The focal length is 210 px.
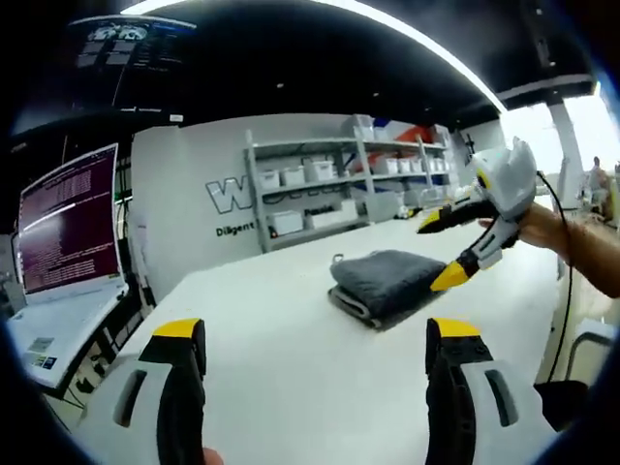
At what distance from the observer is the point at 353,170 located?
10.988ft

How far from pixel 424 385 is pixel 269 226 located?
253.3cm

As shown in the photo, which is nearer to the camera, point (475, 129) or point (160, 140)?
point (160, 140)

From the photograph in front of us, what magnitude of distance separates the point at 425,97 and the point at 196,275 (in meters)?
4.500

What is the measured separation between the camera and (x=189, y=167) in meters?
2.324

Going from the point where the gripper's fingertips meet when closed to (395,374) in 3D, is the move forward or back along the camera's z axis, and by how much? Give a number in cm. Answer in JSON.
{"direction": "forward", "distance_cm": 3.9}

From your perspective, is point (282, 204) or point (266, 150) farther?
point (282, 204)

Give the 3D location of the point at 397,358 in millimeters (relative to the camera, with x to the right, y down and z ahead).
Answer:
(94, 143, 186)

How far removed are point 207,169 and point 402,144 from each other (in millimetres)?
3130

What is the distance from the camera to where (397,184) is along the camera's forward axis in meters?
3.827

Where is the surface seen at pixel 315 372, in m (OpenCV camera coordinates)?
(0.001, 0.161, 0.197)

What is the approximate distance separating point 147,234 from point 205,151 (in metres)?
1.385

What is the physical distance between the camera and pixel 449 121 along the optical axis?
13.046 ft

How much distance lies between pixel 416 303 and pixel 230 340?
31.0 cm

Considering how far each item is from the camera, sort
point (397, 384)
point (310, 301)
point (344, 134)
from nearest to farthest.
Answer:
point (397, 384)
point (310, 301)
point (344, 134)

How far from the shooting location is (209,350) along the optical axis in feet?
0.856

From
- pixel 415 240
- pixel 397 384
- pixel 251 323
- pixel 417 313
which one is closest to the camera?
pixel 397 384

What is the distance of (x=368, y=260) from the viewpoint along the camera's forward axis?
0.402 m

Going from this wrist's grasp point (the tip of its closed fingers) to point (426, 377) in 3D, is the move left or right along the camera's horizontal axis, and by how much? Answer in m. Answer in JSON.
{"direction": "right", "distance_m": 0.114}

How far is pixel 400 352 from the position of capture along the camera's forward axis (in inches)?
7.70

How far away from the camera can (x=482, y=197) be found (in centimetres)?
20.0

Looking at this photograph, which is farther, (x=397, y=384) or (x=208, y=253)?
(x=208, y=253)

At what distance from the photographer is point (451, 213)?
24.0 centimetres

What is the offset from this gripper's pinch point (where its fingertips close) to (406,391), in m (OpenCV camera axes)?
(0.089, 0.099, 0.010)

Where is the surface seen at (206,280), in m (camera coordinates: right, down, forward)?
(-0.447, 0.201, 0.758)

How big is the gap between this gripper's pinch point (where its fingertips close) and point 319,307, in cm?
26.2

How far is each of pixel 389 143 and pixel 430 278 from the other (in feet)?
10.842
